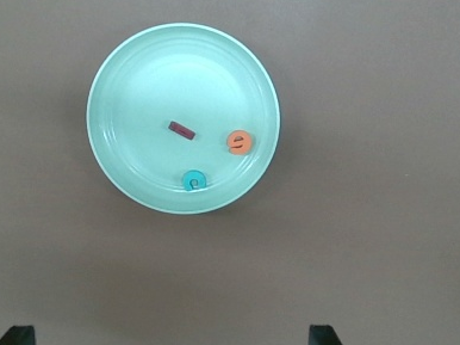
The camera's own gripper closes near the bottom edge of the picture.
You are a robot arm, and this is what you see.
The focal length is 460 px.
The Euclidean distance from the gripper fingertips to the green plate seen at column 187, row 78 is 13.7 inches.
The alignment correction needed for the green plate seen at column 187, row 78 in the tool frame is 0.2 inches to the left and 4.7 inches up.
